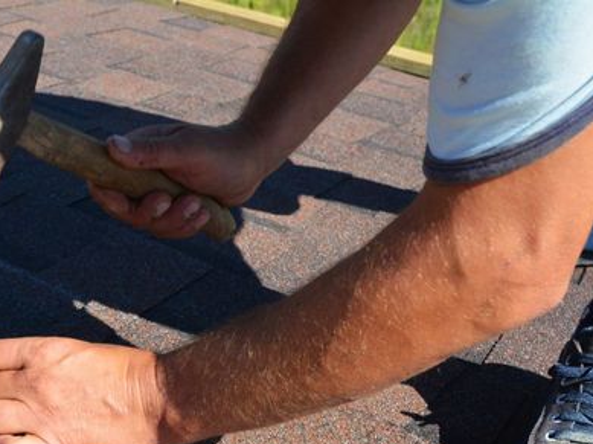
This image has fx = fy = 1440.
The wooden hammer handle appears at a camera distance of 1.4 m.
